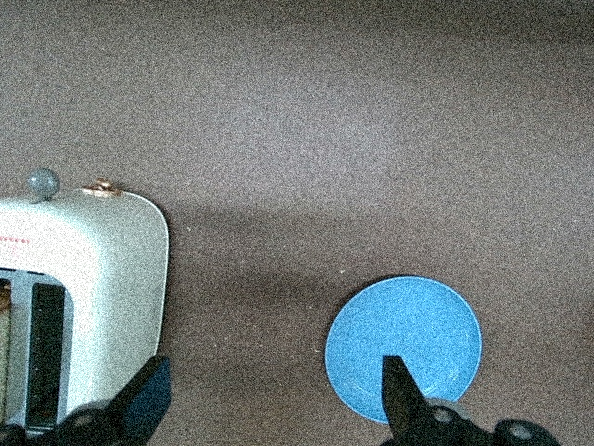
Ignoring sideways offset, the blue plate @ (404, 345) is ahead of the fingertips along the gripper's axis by 29 cm.
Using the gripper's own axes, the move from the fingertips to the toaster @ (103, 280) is 15 cm left, 1 cm up and 12 cm forward.
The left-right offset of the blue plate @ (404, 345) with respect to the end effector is 14 cm right.
